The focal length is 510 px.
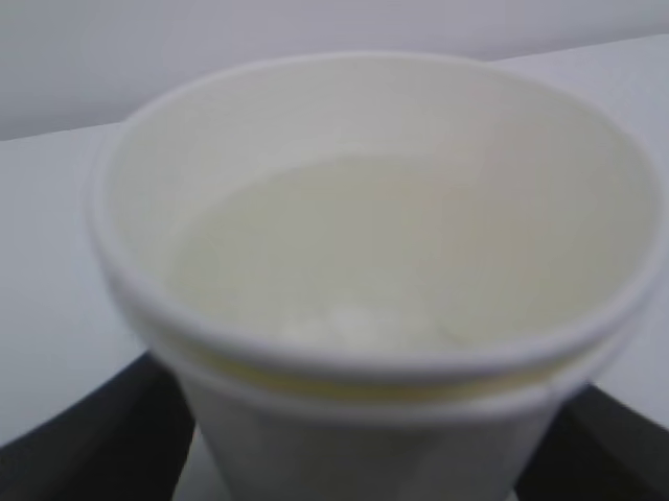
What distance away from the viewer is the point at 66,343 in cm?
15.0

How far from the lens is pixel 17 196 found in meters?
0.22

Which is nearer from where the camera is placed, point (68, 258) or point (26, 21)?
point (68, 258)

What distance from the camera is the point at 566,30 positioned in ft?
1.28

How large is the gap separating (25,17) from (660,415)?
0.30m

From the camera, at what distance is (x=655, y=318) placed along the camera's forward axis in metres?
0.15

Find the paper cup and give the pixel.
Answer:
(376, 271)

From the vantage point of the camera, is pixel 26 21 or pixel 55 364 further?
pixel 26 21

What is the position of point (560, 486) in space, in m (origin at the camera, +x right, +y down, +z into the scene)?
(0.036, 0.040, 0.082)

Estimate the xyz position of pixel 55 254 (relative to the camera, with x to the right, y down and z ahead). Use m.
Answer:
(-0.099, 0.007, 0.185)

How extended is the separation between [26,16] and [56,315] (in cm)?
17.6

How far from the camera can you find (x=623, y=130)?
0.848 ft

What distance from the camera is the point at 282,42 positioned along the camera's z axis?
12.28 inches

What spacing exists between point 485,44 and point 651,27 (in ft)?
0.54

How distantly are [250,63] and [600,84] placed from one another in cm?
21.2

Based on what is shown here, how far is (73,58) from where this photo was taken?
27.5 centimetres

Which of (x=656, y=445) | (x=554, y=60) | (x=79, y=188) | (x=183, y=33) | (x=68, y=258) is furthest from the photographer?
(x=554, y=60)

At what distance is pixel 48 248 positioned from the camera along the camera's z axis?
188 mm
